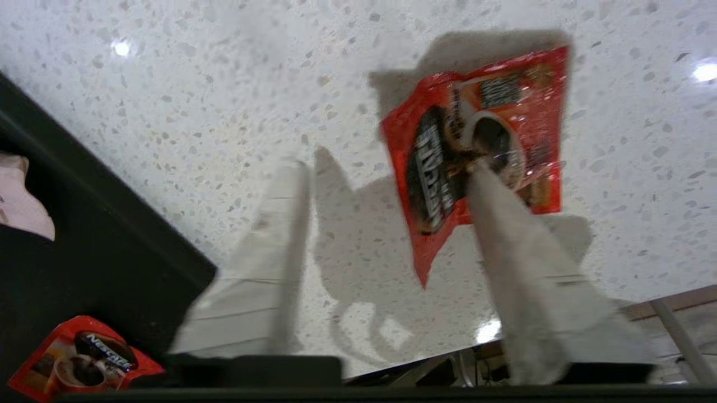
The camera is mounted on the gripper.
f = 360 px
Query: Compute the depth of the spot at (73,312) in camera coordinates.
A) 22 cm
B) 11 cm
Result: A
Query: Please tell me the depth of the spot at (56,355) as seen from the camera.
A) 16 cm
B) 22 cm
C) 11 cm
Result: B
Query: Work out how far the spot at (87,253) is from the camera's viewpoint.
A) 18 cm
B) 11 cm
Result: A
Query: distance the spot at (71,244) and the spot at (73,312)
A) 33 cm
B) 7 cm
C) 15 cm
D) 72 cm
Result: B
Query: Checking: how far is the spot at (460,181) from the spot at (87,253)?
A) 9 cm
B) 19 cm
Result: B
